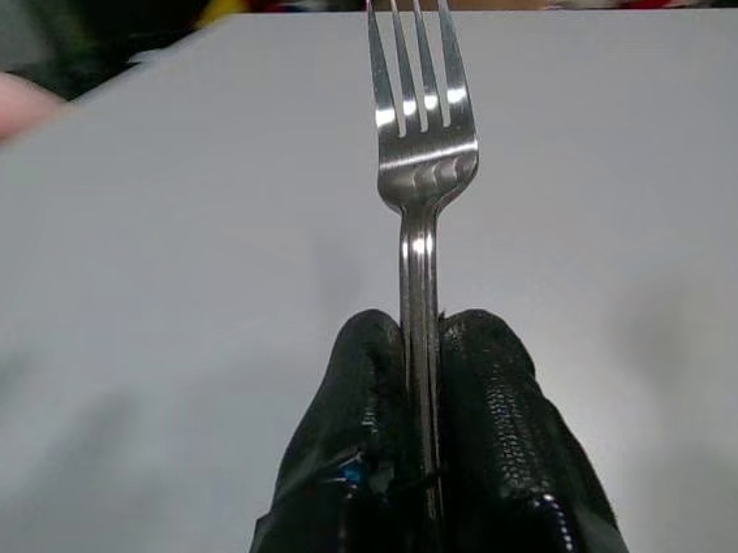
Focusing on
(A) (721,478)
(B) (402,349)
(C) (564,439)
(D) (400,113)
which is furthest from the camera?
(A) (721,478)

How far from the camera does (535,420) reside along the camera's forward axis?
0.210ft

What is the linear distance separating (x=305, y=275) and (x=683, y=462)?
195mm

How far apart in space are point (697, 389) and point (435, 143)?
163 mm

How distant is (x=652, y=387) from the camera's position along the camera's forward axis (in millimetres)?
208

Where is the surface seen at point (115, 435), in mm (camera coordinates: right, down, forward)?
(-111, 70, 231)

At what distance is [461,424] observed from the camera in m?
0.07

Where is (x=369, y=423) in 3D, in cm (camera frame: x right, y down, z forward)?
(0.0, 1.8, 6.4)

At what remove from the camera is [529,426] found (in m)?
0.06

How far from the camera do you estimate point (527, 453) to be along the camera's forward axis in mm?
60

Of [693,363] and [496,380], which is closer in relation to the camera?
[496,380]

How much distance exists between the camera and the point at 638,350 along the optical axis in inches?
8.79

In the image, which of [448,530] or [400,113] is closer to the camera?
[448,530]

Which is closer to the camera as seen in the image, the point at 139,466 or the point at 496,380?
the point at 496,380

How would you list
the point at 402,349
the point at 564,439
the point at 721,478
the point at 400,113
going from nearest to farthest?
1. the point at 564,439
2. the point at 402,349
3. the point at 400,113
4. the point at 721,478

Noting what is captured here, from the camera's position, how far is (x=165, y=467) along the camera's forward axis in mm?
215

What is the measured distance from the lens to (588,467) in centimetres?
6.2

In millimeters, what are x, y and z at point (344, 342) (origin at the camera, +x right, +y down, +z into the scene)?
(-4, 11, 85)

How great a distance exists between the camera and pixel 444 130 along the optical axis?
4.66 inches

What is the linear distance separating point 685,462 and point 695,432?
1.4cm

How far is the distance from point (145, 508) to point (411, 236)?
6.59 inches

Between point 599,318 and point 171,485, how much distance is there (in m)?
0.20

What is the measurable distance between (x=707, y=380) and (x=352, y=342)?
18.8cm
